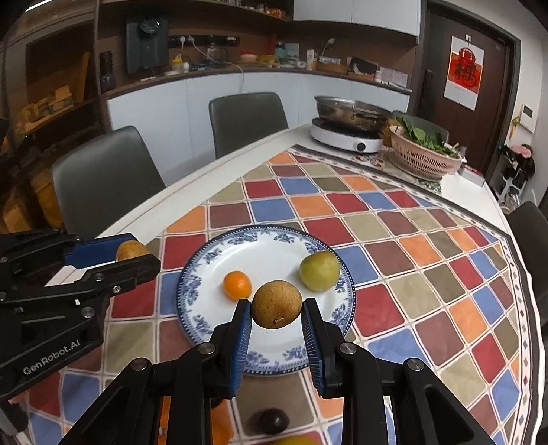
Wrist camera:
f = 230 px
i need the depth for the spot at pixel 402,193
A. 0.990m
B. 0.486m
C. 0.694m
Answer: B.
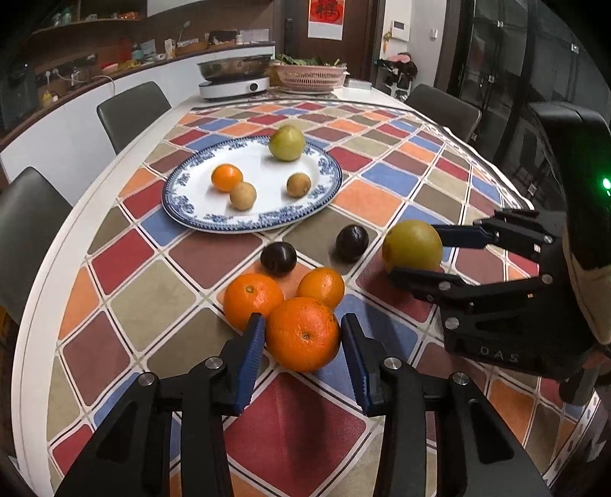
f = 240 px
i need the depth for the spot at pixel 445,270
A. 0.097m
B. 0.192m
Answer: B.
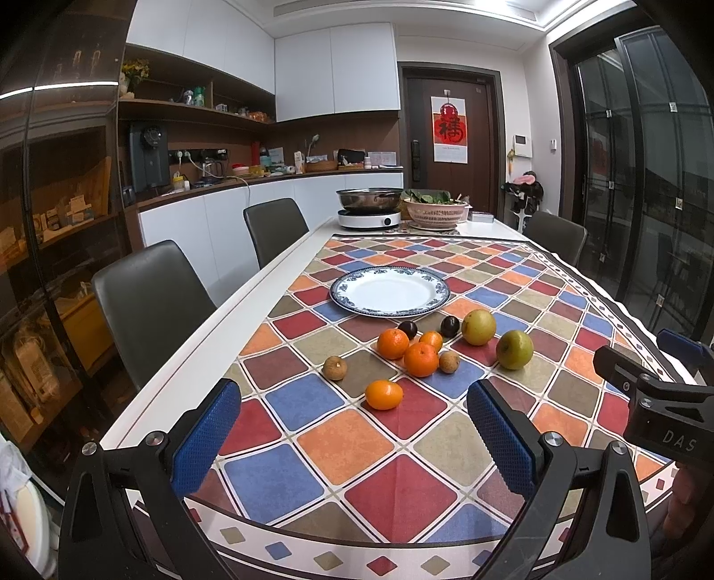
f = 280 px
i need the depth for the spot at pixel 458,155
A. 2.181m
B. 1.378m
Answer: A.
